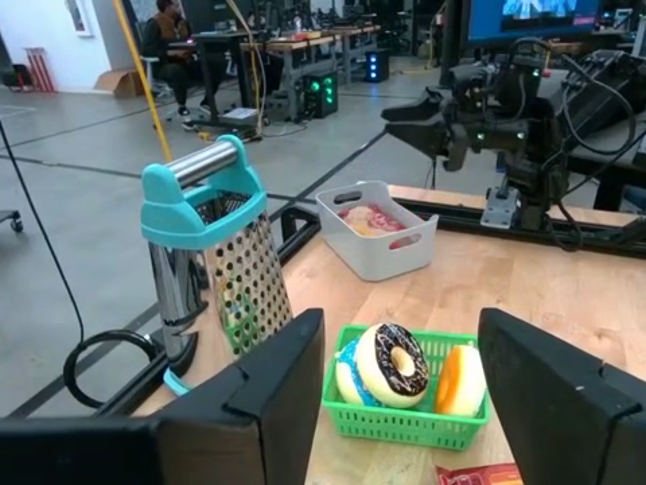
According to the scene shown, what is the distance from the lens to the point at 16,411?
1566 millimetres

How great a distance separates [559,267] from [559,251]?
0.055 m

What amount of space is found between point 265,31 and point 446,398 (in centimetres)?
464.9

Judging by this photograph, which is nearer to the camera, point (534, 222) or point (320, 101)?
point (534, 222)

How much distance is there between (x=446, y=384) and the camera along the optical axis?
0.396 metres

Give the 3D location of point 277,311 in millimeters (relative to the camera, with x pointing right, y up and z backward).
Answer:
(-48, -76, -481)

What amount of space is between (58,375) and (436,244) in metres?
1.612

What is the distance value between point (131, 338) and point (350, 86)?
5.295 metres

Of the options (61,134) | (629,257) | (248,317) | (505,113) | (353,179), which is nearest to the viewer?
(248,317)

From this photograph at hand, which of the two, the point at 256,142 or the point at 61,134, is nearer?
the point at 256,142

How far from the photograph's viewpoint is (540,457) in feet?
0.244

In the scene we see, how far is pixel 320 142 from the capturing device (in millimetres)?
4120

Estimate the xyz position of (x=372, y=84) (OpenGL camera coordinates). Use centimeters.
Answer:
(69.5, 221.0, -607.4)

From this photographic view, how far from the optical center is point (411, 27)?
5827mm

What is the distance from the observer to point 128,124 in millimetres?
5110

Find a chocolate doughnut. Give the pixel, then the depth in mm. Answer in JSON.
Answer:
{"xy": [400, 363], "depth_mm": 409}

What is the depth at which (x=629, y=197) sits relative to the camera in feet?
3.032

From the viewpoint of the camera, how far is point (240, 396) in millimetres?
65
